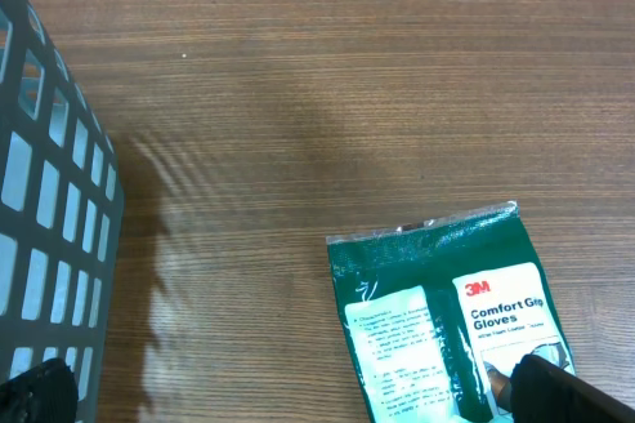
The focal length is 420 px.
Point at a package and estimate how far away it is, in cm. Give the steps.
Location: (446, 304)
Endpoints: (353, 363), (558, 323)
Span in the image = √((558 − 353)² + (363 − 323)²) = 209 px
Real span ≈ 12.9 cm
Depth = focal length × real span / span in the image = 420 × 12.9 / 209 = 25.9 cm
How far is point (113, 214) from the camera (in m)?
0.267
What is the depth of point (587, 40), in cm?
33.0
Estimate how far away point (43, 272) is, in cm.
17.3
